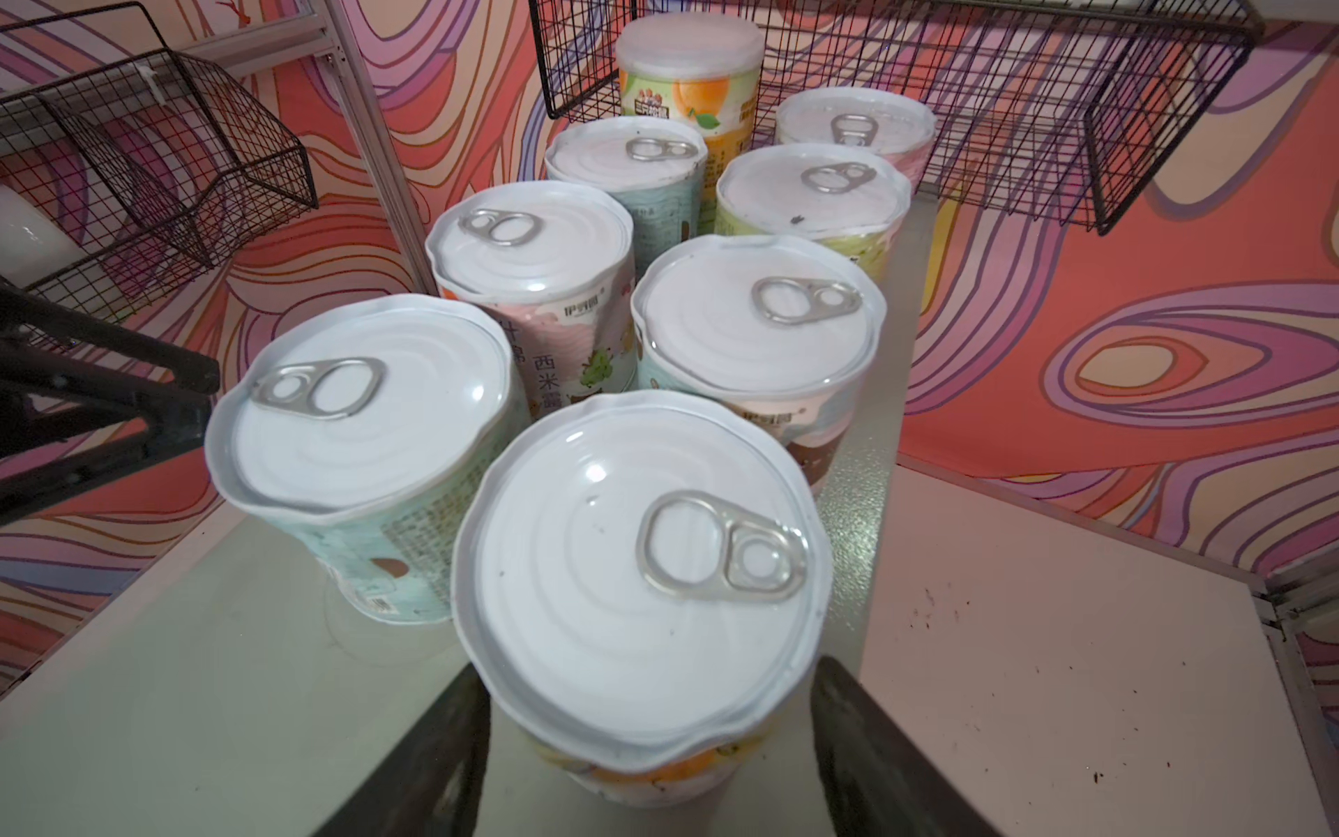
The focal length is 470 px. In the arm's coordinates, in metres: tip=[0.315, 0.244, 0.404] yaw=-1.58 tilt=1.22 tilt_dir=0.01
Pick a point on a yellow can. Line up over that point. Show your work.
Yellow can: pixel (637, 572)
Where the gripper would land: (636, 684)
Gap right in the image ≈ 0.001 m
Gap up in the image ≈ 0.015 m
Image right, in the arm's axes = (cos(yaw), sin(yaw)) = (cos(-1.58), sin(-1.58)) = (-0.009, -1.000)
Image up, in the arm's axes = (-sin(yaw), cos(yaw)) = (1.000, -0.009)
Move = gap right * image right + gap up * image up = 0.001 * (-0.009, -1.000) + 0.015 * (1.000, -0.009) = (0.015, -0.001) m
Goal = tip + move = (0.315, 0.244) + (0.015, -0.001) = (0.330, 0.243) m
Length of the move = sqrt(0.015^2 + (-0.001)^2) = 0.015 m
Lined up to begin with (within 0.02 m)? 0.015 < 0.02, so yes
